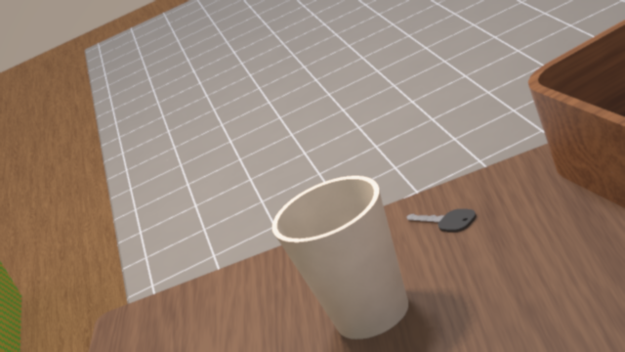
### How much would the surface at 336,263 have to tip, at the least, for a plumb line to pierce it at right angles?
83 degrees

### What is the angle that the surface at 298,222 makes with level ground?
82 degrees

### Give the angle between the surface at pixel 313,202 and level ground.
82 degrees

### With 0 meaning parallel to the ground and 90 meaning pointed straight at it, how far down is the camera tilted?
24 degrees

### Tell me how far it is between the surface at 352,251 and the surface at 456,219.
0.138 metres

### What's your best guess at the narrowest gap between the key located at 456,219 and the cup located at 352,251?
0.065 metres

